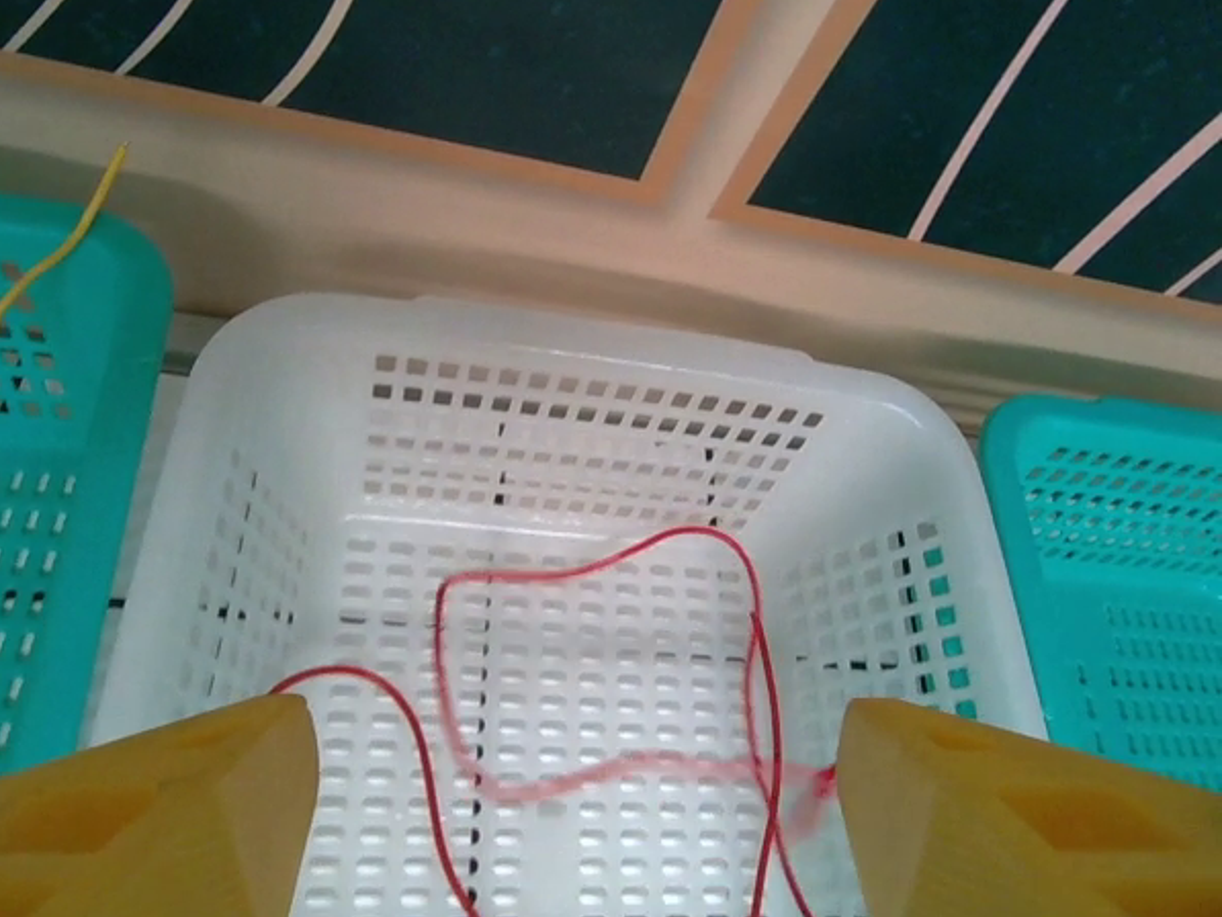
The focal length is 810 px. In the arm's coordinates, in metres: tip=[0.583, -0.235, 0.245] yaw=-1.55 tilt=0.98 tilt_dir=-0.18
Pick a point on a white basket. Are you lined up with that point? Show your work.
White basket: pixel (529, 336)
Going straight down, the gripper lands at: (393, 822)
Offset right in the image ≈ 0.021 m
Offset up in the image ≈ 0.143 m
Image right, in the arm's axes = (cos(yaw), sin(yaw)) = (cos(-1.55), sin(-1.55)) = (0.021, -1.000)
Image up, in the arm's axes = (-sin(yaw), cos(yaw)) = (1.000, 0.021)
Move = offset right * image right + offset up * image up = 0.021 * (0.021, -1.000) + 0.143 * (1.000, 0.021) = (0.143, -0.018) m
Target = tip + move = (0.583, -0.235) + (0.143, -0.018) = (0.726, -0.253) m
Distance to move = sqrt(0.143^2 + (-0.018)^2) = 0.144 m
Lined up (within 0.02 m)? 0.144 >= 0.02, so no
